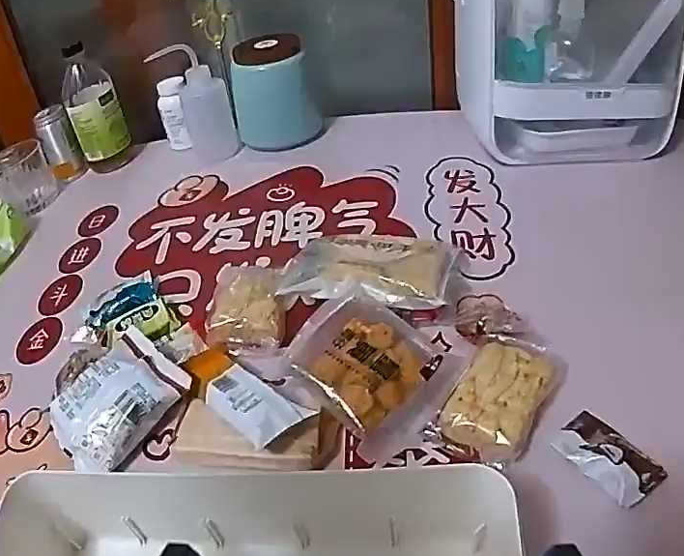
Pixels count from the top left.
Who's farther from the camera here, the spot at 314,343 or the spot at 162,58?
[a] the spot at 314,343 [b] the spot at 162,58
b
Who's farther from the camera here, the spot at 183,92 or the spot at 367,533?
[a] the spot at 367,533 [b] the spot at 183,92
b
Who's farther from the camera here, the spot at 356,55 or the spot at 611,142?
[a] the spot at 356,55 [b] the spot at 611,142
a
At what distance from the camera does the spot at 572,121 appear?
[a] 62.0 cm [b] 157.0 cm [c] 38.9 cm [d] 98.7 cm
a
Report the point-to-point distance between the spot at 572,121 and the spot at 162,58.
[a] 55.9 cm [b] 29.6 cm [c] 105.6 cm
a
